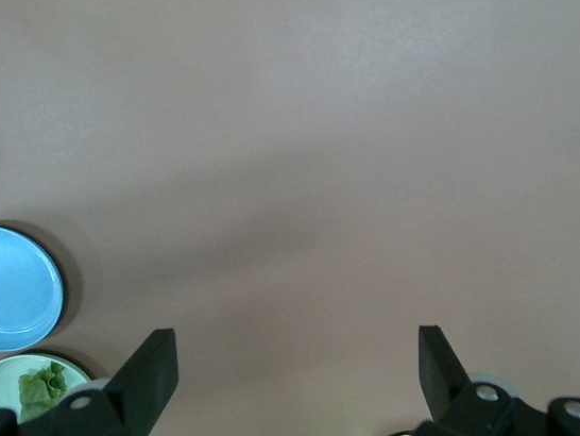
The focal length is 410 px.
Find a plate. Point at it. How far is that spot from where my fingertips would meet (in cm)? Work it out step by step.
Where the fingertips would meet: pixel (299, 332), depth ≈ 16.4 cm
Plate: pixel (22, 282), depth ≈ 61.3 cm
Ahead = object depth - fingertip depth = 61.3 - 16.4 = 44.9 cm
Right of the fingertips ≈ -44.7 cm
Down from the fingertips ≈ 9.1 cm
Straight-line distance = √(ahead² + right² + down²) = √(44.9² + (-44.7)² + 9.1²) = 64.0 cm
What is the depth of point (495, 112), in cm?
57.6
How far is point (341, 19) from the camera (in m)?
0.550
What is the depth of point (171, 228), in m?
0.609
